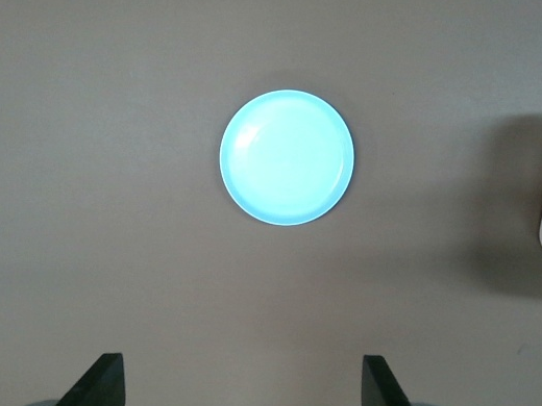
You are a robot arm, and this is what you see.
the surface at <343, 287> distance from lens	59.7 cm
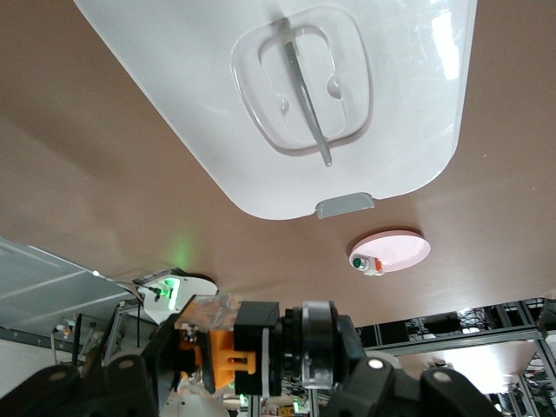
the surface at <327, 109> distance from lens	27.1 cm
